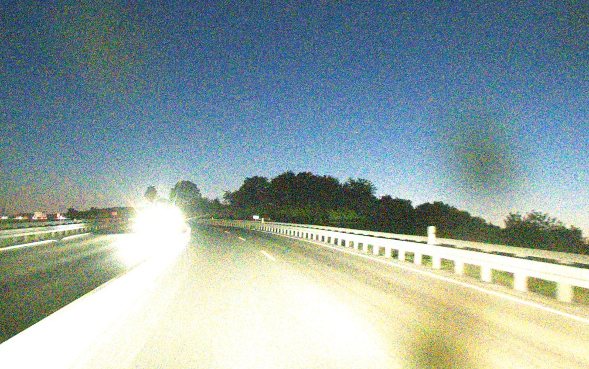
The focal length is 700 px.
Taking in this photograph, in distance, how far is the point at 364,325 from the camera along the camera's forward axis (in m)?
9.91

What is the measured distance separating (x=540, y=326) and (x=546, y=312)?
1.49 m

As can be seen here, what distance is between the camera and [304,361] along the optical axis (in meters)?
7.33

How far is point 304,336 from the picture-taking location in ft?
29.2

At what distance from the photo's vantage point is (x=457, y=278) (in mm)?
17319

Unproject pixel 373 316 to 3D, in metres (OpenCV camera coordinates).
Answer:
(1.20, 1.91, 10.75)

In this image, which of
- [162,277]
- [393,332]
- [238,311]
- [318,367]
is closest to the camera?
[318,367]

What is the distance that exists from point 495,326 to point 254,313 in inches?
138

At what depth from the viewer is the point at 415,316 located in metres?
10.8

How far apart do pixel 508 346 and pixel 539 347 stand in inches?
14.5

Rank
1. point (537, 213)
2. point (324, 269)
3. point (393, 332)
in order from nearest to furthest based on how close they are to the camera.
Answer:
point (393, 332) < point (324, 269) < point (537, 213)

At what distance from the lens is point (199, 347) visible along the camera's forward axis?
26.1ft

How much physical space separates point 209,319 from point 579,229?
7525 cm

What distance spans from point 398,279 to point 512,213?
65.0 meters

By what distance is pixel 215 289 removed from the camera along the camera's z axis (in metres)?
14.0

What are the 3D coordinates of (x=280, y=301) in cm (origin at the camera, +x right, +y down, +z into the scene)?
(-25, 195, 1231)

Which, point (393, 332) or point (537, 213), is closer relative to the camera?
point (393, 332)

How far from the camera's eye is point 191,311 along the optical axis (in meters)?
10.8

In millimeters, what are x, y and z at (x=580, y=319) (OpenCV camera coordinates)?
(4271, 1927, 10729)

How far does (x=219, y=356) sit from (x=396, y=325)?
327 centimetres

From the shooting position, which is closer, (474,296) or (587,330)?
(587,330)

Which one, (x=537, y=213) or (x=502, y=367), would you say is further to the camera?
(x=537, y=213)

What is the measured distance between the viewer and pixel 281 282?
51.2 ft
